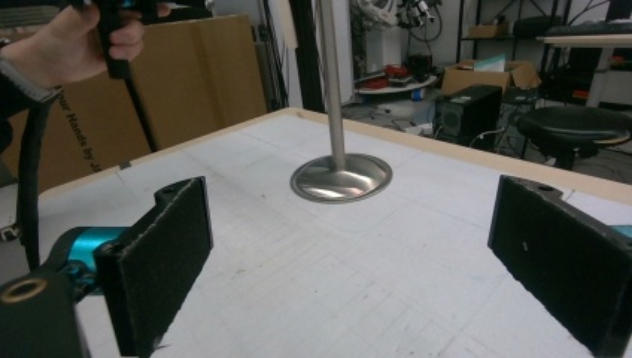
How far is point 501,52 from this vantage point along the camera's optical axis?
3.093 meters

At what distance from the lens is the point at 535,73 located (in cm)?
244.1

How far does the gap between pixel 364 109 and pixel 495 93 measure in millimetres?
1388

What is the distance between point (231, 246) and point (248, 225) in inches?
1.58

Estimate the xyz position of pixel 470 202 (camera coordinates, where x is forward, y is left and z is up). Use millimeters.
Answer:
(377, -181, -27)

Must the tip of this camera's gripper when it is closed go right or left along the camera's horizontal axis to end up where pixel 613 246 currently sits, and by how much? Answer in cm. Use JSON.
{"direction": "right", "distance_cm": 4.4}

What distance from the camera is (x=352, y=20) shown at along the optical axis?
10.394 ft

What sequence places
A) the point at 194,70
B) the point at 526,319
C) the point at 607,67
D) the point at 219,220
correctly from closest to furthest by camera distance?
the point at 526,319, the point at 219,220, the point at 607,67, the point at 194,70

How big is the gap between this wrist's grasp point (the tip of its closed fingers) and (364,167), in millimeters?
365

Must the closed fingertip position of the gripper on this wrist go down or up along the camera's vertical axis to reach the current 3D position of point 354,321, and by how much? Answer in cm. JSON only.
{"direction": "down", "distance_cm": 10.6}

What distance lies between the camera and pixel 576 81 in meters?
2.357

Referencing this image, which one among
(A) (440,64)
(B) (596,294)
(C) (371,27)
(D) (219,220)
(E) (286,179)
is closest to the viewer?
(B) (596,294)

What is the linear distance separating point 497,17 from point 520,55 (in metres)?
0.426

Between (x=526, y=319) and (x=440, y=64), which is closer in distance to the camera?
(x=526, y=319)

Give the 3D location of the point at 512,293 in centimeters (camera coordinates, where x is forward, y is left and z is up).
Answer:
(25.8, -15.8, -9.2)

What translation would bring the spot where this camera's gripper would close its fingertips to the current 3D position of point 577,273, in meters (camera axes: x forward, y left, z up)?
(-0.047, -0.044, -0.013)

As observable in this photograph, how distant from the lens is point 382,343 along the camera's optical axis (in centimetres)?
23.5

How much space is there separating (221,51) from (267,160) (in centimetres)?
164.5

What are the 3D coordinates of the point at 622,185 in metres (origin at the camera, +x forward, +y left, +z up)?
(0.367, -0.349, -0.008)

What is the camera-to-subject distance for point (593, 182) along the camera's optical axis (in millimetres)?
379

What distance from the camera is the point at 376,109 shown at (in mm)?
2969

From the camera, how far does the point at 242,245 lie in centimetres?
36.1

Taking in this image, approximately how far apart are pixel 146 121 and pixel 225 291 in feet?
5.969

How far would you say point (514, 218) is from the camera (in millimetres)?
85

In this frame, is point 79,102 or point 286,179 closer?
point 286,179

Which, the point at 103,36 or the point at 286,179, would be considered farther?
the point at 286,179

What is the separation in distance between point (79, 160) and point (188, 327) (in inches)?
73.54
